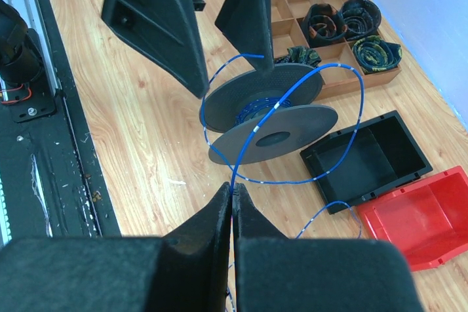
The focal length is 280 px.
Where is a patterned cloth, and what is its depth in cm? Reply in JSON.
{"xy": [378, 54], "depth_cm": 58.4}
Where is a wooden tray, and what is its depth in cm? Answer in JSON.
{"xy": [332, 54], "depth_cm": 60.1}
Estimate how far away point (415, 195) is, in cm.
52.9
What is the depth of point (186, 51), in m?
0.183
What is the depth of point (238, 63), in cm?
58.8
